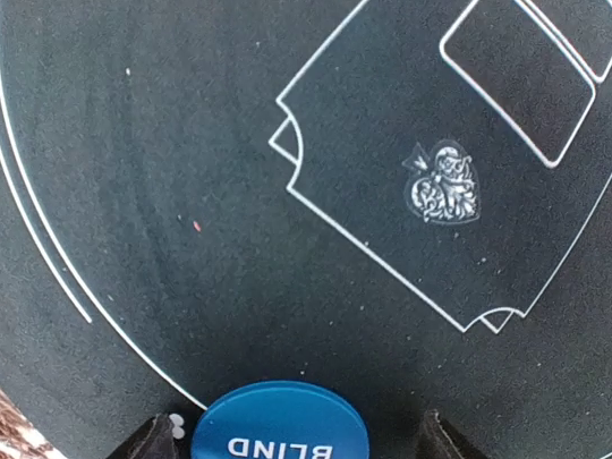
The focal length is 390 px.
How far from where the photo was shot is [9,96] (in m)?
0.08

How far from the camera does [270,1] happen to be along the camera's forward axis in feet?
0.26

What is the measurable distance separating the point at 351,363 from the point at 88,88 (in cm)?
9.3

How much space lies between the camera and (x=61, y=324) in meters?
0.09

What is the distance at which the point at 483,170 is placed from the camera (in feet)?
0.29

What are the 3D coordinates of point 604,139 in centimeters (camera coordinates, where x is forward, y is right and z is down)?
(9.1, 9.0, -2.8)

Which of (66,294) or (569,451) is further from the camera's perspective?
(569,451)

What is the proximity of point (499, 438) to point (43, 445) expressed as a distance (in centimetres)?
14.6

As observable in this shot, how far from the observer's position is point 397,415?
95mm

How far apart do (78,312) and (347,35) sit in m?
0.09

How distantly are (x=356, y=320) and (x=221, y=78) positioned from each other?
0.211 feet

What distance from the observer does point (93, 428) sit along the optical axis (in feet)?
0.29

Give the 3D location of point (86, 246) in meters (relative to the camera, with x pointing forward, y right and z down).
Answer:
(0.084, -0.053, 0.004)

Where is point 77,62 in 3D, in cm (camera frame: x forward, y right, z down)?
(7.8, -5.6, -4.1)

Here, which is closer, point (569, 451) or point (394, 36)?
point (394, 36)

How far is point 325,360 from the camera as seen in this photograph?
0.300 feet

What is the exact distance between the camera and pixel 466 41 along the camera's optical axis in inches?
3.34

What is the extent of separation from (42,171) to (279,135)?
60mm

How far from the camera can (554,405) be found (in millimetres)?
100
